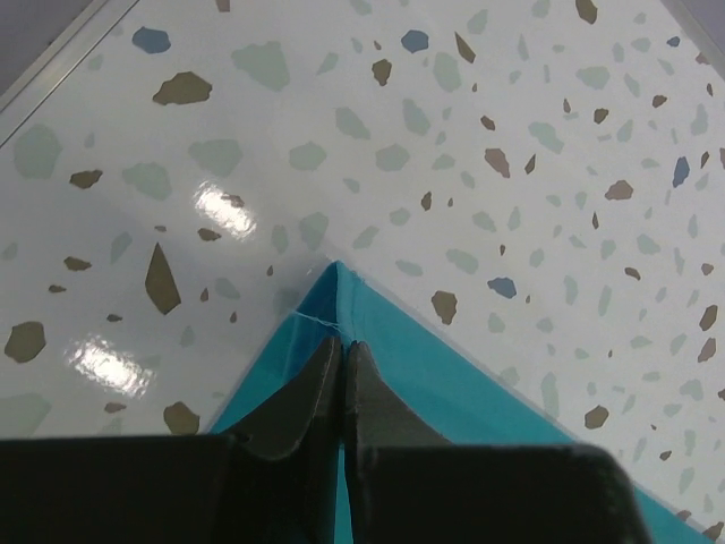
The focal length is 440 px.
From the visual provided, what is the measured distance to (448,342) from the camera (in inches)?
9.82

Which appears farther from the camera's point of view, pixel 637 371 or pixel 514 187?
pixel 637 371

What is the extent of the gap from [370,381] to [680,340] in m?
0.288

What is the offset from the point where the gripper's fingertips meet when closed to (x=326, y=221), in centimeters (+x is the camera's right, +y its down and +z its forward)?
(-1.4, -5.2, 8.0)

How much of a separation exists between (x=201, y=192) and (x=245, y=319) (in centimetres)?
6.5

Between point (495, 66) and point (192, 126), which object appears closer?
point (192, 126)

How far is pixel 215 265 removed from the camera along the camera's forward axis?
0.214m

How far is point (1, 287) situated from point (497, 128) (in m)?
0.258

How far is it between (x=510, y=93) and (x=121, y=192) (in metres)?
0.213

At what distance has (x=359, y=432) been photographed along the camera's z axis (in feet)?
0.244

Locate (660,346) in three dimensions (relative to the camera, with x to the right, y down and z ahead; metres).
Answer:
(0.195, 0.047, 0.293)

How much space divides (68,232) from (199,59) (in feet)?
0.330

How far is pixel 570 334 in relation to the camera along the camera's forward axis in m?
0.272

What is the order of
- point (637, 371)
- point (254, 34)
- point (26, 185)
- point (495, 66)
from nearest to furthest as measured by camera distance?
1. point (26, 185)
2. point (254, 34)
3. point (495, 66)
4. point (637, 371)

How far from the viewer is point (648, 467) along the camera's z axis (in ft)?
0.964

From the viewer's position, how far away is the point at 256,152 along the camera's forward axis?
0.217 meters

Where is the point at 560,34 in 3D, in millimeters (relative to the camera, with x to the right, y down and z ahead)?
(114, -145, 262)

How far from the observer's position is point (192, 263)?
211mm

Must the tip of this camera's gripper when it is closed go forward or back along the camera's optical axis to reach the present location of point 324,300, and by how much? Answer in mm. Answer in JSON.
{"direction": "forward", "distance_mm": 80}

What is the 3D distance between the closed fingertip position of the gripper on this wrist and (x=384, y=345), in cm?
9.1

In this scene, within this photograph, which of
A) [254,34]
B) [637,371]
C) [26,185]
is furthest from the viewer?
[637,371]

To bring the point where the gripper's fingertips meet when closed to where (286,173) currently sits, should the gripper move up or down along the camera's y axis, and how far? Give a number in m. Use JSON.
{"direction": "up", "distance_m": 0.075}

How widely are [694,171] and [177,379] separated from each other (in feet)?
1.132

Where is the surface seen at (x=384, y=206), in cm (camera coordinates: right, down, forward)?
(0.8, -3.7, 23.6)

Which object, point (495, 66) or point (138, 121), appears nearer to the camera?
point (138, 121)

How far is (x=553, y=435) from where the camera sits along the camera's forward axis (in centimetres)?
27.1

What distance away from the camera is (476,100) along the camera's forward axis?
0.249 m
